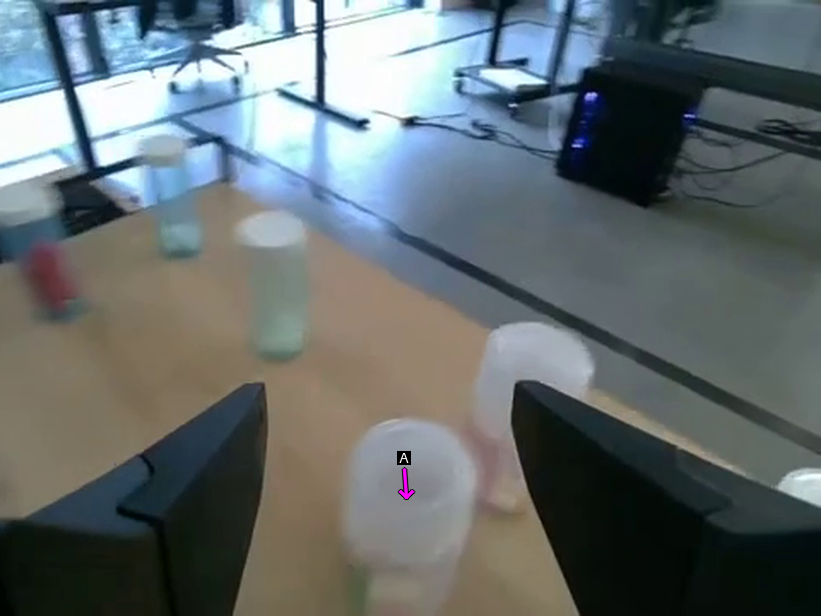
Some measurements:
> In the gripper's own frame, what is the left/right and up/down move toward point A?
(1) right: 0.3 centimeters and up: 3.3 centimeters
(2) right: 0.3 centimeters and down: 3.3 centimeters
2
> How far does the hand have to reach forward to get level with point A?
1.4 centimeters
